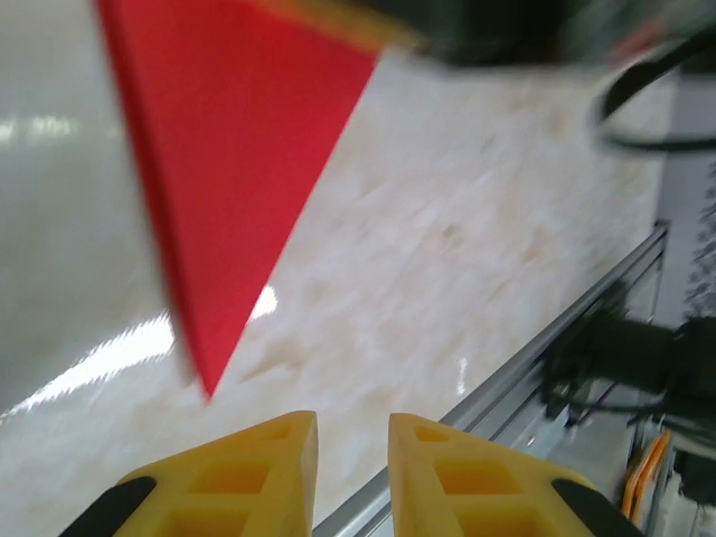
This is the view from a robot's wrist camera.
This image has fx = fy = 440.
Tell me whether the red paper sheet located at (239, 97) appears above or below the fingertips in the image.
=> above
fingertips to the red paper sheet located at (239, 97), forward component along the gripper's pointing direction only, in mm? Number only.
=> 66
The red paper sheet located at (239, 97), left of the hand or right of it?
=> left
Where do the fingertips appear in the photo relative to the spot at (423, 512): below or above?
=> above
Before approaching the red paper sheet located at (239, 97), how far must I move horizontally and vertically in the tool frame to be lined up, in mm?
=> 33 left, then 62 up
